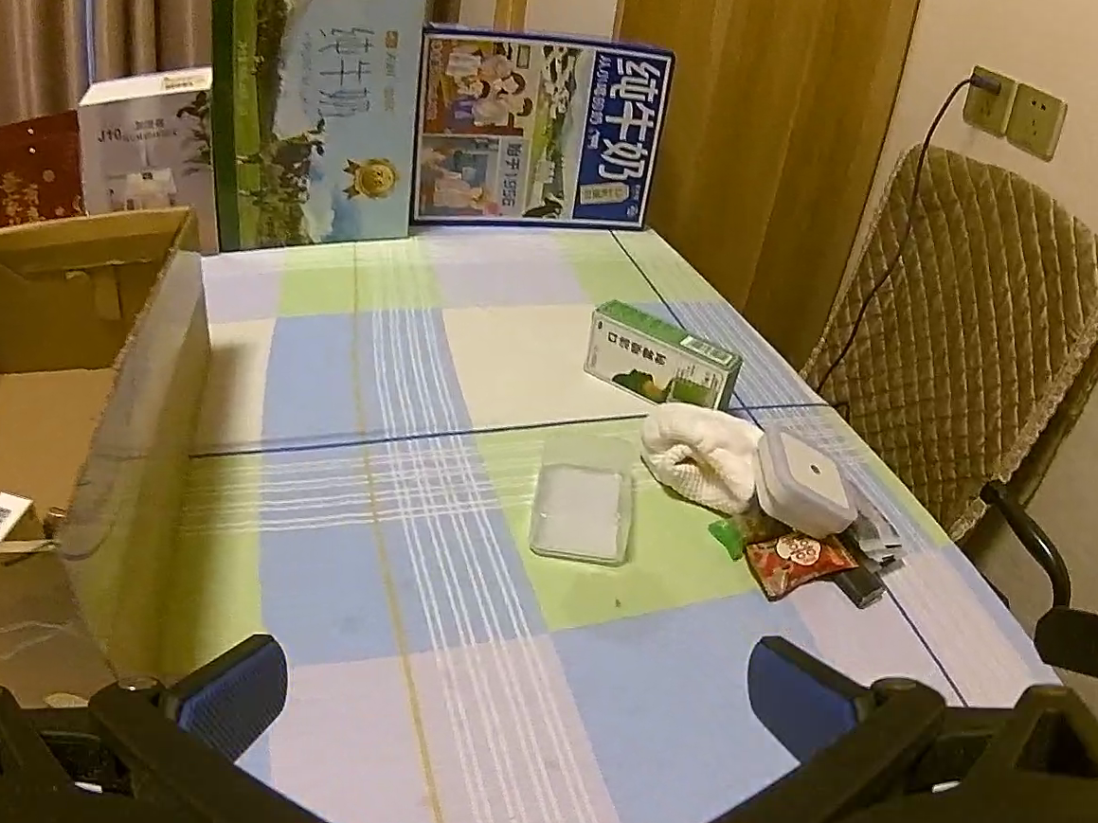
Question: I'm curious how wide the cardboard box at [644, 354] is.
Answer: Roughly 6.1 centimeters.

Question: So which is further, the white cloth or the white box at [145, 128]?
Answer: Looks like the white box.

